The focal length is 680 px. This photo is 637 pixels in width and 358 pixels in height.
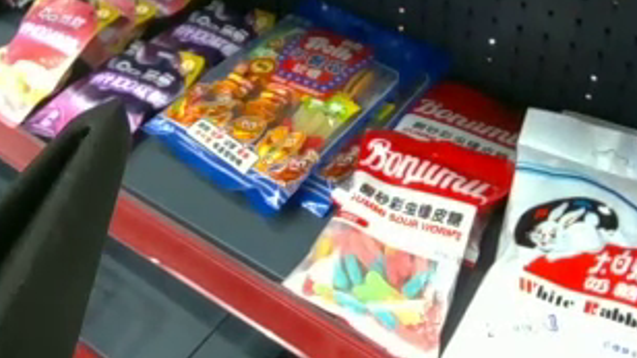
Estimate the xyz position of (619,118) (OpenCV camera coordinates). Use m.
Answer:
(0.273, -0.054, 0.608)

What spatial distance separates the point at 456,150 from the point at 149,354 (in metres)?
0.58

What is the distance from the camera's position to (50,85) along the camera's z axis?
0.69m

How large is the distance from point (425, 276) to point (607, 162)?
0.17 metres

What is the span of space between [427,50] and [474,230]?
22.5 cm

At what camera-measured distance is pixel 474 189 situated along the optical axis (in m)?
0.52

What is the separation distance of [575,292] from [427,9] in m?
0.31

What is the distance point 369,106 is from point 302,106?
0.06m

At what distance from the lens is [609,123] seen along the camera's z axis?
2.021 ft

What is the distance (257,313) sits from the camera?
54.2cm

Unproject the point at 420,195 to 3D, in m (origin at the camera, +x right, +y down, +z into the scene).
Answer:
(0.080, 0.013, 0.524)

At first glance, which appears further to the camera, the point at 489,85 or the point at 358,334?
the point at 489,85

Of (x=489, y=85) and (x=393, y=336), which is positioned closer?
(x=393, y=336)

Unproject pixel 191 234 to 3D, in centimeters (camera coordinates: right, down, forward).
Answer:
(-10.4, 4.7, 57.1)

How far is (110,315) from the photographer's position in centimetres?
99.4

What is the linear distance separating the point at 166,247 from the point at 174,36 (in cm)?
26.1

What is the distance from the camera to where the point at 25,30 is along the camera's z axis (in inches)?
28.81

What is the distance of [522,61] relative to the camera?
2.063 ft

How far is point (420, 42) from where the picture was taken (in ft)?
2.21

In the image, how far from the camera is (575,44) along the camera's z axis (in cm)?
58.5

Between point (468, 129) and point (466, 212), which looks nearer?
point (466, 212)
